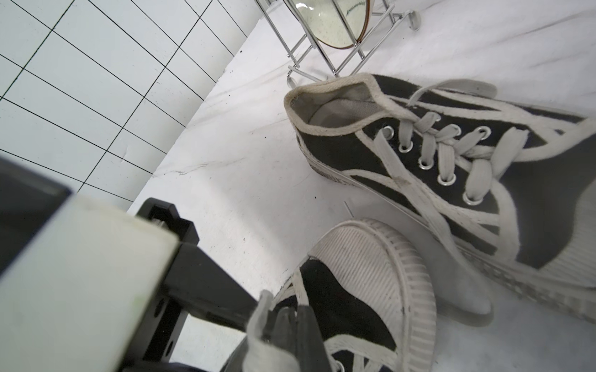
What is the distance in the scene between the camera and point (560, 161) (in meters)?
0.119

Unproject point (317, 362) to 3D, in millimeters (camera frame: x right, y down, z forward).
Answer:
(5, 45, 66)

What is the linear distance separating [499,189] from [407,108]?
64 millimetres

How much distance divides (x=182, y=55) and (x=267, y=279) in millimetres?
550

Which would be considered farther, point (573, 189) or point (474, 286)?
point (474, 286)

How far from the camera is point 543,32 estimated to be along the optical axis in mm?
189

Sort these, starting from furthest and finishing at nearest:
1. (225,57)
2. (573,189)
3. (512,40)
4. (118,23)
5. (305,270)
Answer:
(225,57) → (118,23) → (512,40) → (305,270) → (573,189)

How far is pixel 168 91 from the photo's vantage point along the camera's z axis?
568mm

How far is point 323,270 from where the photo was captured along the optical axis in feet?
0.548

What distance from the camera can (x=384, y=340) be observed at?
131 mm

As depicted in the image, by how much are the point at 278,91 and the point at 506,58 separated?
28.9 centimetres

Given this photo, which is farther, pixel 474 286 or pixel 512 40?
pixel 512 40

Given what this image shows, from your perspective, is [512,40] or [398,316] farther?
[512,40]

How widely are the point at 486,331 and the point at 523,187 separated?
7.8 cm

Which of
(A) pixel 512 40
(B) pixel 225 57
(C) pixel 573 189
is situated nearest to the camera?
(C) pixel 573 189

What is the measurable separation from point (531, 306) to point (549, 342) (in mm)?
15

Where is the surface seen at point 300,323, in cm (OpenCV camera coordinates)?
(0.1, 4.4, 8.3)

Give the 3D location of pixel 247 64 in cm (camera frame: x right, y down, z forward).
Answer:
(-11.3, -25.1, 52.7)

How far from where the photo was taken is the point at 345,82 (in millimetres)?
190

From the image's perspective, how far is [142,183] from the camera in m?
0.603

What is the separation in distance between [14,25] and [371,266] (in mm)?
660

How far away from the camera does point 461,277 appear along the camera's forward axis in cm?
15.4

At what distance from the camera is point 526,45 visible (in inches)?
7.58
